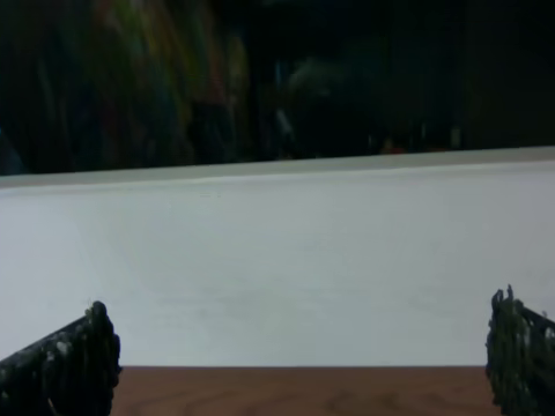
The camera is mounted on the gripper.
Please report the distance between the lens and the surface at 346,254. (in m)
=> Approximately 0.638 metres.
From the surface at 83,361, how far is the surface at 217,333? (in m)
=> That's roughly 0.663 metres.
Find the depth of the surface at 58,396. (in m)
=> Its depth is about 0.074 metres.
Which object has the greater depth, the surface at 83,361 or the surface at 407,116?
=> the surface at 407,116
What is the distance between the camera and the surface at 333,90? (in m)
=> I'd say 0.627 metres.
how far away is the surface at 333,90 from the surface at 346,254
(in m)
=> Around 0.279 metres, point to point.
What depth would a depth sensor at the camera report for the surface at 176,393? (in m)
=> It's roughly 0.677 metres from the lens.
